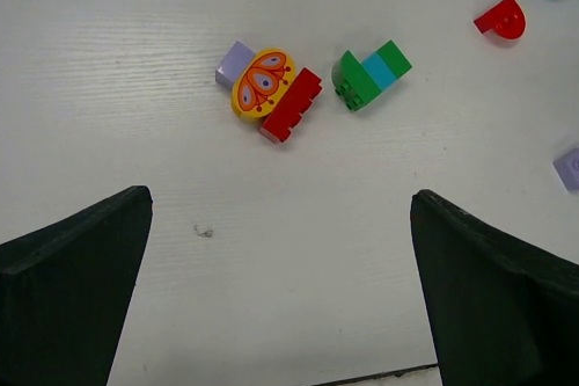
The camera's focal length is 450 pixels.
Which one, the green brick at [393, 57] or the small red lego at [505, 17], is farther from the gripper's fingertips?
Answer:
the small red lego
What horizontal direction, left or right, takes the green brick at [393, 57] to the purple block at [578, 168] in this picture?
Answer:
right
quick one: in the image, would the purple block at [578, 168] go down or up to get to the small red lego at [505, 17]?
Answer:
up
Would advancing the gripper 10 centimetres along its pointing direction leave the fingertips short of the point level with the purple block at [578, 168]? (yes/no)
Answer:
yes
